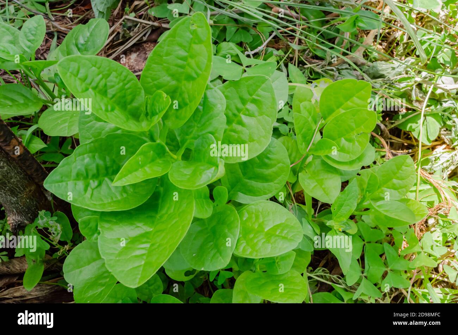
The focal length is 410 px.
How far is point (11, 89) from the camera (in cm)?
62.1
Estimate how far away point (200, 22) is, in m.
0.442
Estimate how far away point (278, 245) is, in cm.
48.9
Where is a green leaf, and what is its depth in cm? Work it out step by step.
Location: (180, 67)
Opposite edges: (167, 125), (195, 13)
Size in pixels = √((195 - 167)² + (125 - 13)²) = 115 px
Actual size ≈ 13.0 cm
Depth = focal length · actual size / size in pixels = 410 · 13.0 / 115 = 46.3 cm
